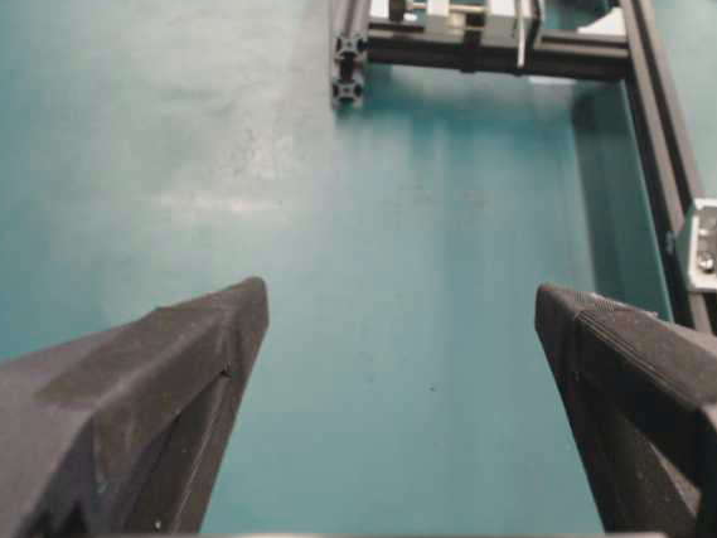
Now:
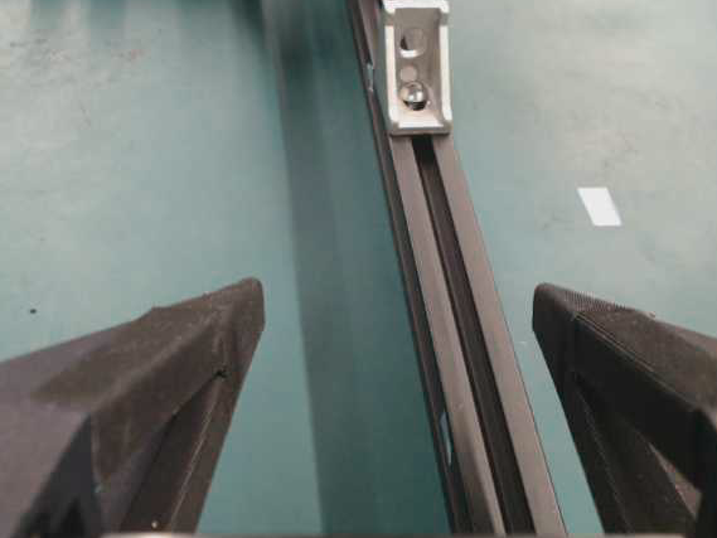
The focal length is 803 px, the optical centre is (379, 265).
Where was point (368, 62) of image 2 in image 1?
[669, 231]
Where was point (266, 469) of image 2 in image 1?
[591, 512]
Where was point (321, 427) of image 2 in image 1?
hidden
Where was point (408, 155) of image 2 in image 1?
[701, 308]
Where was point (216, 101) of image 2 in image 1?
[543, 240]
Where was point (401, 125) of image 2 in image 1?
[697, 285]
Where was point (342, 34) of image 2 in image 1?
[633, 191]
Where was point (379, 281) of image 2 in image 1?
hidden
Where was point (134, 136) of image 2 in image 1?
[488, 263]
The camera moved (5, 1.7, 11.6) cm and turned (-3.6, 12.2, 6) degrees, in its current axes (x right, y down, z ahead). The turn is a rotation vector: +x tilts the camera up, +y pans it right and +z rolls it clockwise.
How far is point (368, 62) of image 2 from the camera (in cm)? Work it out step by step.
Same point in image 1: (669, 231)
Lens distortion: small
Without the rotation = (669, 231) rotated by (3.6, -12.2, -6) degrees = (481, 163)
Parallax in x = 481 - 368 = 113 px
Pixels from centre = 481 - 379 = 102 px
Depth = (focal length * move right - pixels from centre * move ahead) / parallax = (803 * 5 - 102 * 11.6) / 113 = (4015 - 1183.2) / 113 = 2831.8 / 113 = 25.1 cm
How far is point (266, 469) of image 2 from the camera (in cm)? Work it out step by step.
Same point in image 1: (591, 512)
Lens distortion: small
Without the rotation = (591, 512) rotated by (3.6, -12.2, -6) degrees = (434, 437)
Parallax in x = 434 - 266 = 168 px
Pixels from centre = 434 - 379 = 55 px
Depth = (focal length * move right - pixels from centre * move ahead) / parallax = (803 * 5 - 55 * 11.6) / 168 = (4015 - 638) / 168 = 3377 / 168 = 20.1 cm
